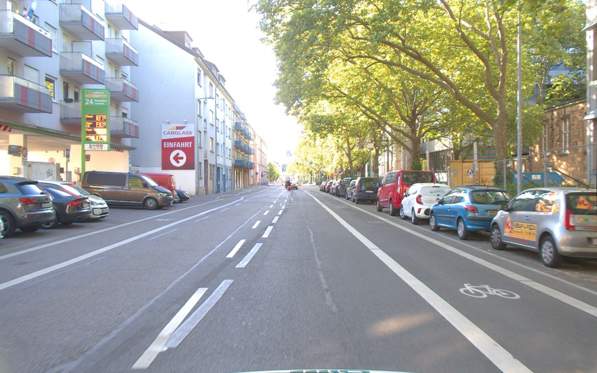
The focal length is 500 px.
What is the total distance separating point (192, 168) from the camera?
152 ft

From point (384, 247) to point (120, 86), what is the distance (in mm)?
32131

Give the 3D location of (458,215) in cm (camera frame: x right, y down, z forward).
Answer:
(441, 88, 1429)

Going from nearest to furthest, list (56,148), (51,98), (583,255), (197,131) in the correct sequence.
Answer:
1. (583,255)
2. (51,98)
3. (56,148)
4. (197,131)

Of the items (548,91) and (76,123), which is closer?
(76,123)

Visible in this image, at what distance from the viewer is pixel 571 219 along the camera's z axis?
9.24 m

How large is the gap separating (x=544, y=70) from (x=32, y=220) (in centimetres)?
5548

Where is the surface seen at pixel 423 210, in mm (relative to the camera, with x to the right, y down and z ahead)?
(4376, 923, 18210)

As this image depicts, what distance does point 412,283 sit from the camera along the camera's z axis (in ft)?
24.2

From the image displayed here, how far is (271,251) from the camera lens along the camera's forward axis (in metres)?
10.5

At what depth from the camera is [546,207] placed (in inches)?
390

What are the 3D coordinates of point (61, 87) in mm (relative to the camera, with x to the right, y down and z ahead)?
(-14720, -5565, 30494)

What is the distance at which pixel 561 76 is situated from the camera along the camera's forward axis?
5246 centimetres

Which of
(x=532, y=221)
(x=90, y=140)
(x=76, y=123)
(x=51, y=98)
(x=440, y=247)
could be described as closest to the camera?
(x=532, y=221)

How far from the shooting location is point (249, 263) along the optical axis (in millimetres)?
9019

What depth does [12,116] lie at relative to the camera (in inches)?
988

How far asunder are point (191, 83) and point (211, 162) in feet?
37.8

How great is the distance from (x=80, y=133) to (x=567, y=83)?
50.8m

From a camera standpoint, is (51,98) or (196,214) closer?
(196,214)

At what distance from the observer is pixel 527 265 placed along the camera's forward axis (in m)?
9.12

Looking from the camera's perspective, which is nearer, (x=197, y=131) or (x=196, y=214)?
(x=196, y=214)

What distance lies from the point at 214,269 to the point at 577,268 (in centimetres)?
643

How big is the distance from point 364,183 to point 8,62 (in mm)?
21669
